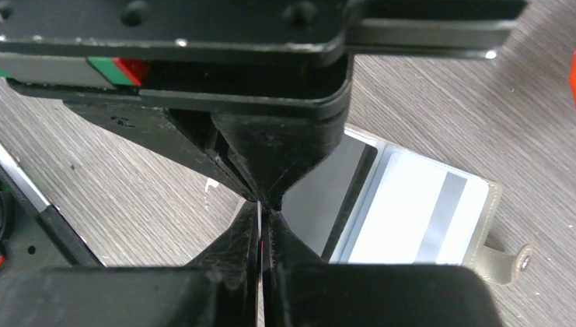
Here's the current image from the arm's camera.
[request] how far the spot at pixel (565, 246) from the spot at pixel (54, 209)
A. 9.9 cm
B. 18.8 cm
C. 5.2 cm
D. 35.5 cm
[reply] D. 35.5 cm
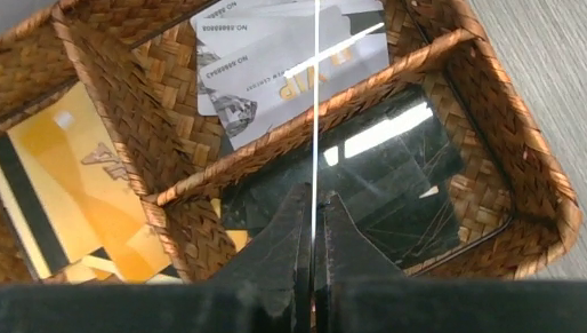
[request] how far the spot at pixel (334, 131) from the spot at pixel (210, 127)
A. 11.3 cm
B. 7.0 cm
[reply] B. 7.0 cm
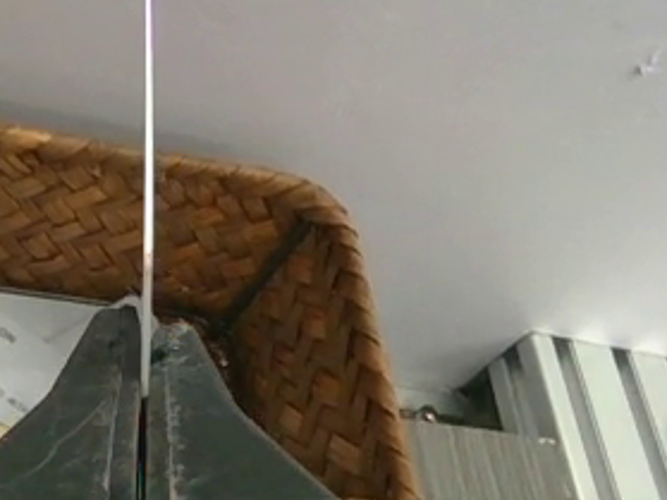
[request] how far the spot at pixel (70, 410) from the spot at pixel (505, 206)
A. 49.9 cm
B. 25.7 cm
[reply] B. 25.7 cm
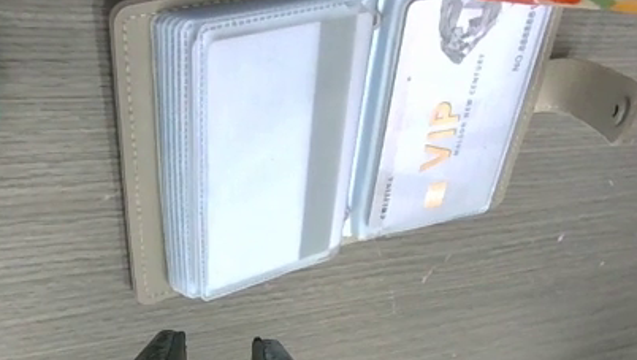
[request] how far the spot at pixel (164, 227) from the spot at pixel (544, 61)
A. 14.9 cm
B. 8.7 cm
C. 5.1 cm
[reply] A. 14.9 cm
